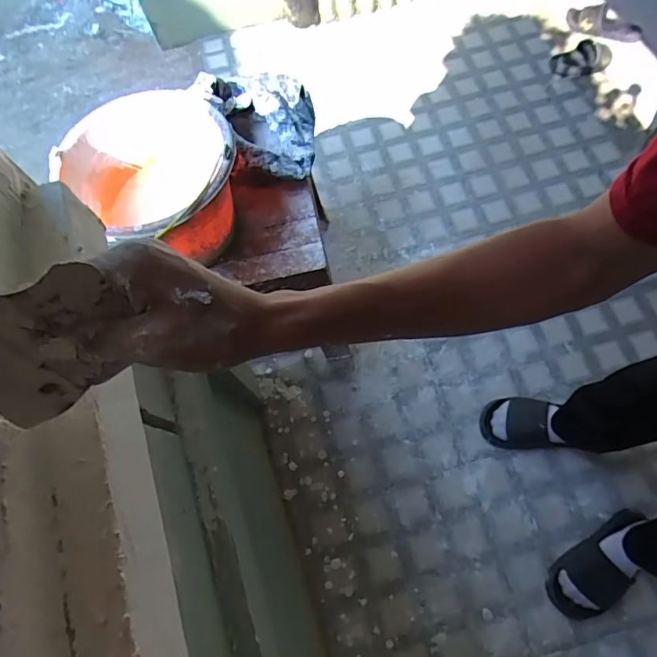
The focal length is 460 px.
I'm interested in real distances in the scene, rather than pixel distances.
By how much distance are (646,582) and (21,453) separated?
116.6 centimetres

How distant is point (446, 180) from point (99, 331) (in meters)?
1.343

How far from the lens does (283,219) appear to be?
33.88 inches

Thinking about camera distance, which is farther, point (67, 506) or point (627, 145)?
point (627, 145)

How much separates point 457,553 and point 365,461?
28.5 centimetres

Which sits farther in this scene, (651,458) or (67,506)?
(651,458)

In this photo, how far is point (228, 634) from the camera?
0.545 metres

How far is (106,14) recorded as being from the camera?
1.721m

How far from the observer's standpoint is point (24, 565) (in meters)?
0.288

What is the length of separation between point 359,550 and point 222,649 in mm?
580

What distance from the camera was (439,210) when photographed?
1.379 m

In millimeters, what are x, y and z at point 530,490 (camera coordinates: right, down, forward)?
(473, 378, 1079)

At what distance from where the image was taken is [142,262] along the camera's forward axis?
249mm

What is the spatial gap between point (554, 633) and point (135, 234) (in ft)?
3.653

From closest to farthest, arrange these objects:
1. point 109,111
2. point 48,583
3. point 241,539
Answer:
1. point 48,583
2. point 109,111
3. point 241,539

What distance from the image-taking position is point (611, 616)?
966 millimetres

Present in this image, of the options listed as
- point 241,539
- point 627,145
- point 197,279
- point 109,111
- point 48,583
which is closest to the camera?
point 197,279

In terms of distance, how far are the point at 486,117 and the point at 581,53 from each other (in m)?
0.377

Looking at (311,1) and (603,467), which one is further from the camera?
(311,1)

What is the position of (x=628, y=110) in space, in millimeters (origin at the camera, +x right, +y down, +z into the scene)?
(956, -694, 1431)

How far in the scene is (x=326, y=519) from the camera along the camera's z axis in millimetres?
1097

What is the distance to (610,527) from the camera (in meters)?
1.021

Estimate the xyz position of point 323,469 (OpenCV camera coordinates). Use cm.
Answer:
(-1.0, 34.1, 113.7)
